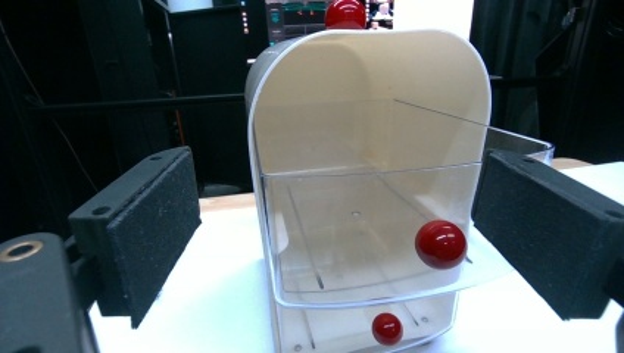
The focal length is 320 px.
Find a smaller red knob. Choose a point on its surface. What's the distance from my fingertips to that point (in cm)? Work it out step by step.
Where the fingertips would meet: pixel (340, 182), depth ≈ 11.2 cm
Smaller red knob: pixel (386, 328), depth ≈ 17.8 cm
Forward = object depth - fingertip depth = 17.8 - 11.2 = 6.6 cm
Right of the fingertips ≈ 3.2 cm
Down from the fingertips ≈ 8.3 cm
Straight-line distance = √(forward² + right² + down²) = √(6.6² + 3.2² + 8.3²) = 11.1 cm
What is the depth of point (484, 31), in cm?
233.2
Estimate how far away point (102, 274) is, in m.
0.064
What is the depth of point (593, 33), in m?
1.186
